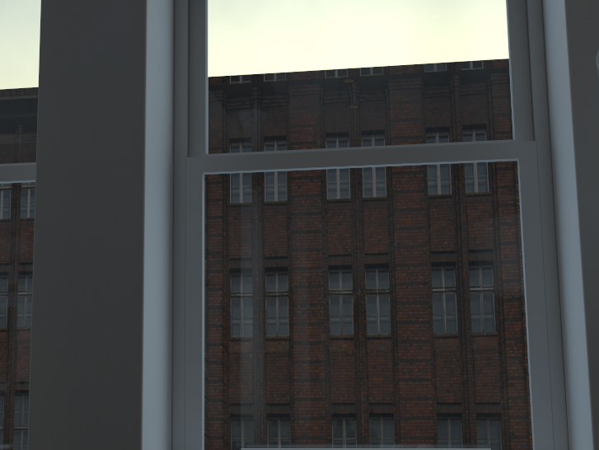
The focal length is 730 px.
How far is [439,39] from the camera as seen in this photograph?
9.38ft

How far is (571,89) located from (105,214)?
1612 millimetres

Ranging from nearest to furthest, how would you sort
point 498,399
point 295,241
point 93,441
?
point 93,441 < point 498,399 < point 295,241

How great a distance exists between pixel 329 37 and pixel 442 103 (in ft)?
1.71

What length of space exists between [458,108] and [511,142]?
0.80 feet

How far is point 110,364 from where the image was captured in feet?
8.02

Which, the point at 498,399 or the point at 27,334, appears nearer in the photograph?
the point at 498,399

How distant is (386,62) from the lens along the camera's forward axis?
2.87m

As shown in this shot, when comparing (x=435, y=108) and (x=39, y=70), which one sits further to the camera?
(x=435, y=108)

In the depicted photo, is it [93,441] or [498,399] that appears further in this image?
[498,399]

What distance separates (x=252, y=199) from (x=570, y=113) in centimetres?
118

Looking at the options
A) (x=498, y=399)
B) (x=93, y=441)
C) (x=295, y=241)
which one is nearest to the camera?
(x=93, y=441)

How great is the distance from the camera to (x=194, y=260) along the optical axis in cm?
280

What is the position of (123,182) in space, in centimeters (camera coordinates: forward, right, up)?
(254, -61, 15)

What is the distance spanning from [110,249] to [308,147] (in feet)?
2.82

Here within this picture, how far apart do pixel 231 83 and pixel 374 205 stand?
76cm

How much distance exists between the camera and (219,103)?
293cm

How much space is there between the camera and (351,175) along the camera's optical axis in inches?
110

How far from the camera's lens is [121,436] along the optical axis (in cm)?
240

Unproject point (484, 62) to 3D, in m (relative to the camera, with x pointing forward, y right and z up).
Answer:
(2.82, 0.71, 0.62)

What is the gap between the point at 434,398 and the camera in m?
2.62

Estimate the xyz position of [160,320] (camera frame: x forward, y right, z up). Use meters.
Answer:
(2.63, -0.50, -0.34)

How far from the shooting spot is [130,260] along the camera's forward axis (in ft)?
8.17
